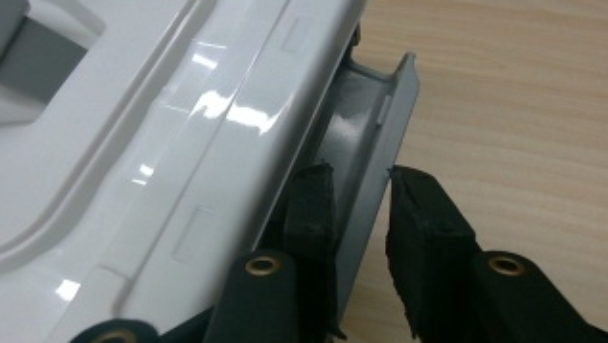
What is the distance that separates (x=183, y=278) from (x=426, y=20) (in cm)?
25.4

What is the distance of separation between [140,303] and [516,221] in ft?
0.60

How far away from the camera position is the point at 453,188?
8.54 inches

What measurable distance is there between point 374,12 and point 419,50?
0.05m

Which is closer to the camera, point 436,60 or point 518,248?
point 518,248

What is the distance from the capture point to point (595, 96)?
0.747 feet

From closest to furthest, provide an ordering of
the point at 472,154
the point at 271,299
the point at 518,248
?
1. the point at 271,299
2. the point at 518,248
3. the point at 472,154

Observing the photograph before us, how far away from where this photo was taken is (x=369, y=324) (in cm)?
19.3

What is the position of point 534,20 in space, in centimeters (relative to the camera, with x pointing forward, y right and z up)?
(26.1, 14.9, 9.8)

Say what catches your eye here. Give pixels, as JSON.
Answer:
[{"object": "grey side latch", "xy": [371, 148]}]

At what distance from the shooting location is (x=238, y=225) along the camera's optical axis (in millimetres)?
85

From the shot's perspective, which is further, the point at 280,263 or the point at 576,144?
the point at 576,144

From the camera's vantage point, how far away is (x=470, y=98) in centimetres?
24.2

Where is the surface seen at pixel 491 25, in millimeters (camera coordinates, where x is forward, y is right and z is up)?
(265, 123, 95)

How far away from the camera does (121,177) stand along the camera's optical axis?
105 mm

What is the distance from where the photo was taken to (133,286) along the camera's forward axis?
8.4 cm

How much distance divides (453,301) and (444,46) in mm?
226

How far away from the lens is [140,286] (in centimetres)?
8.4
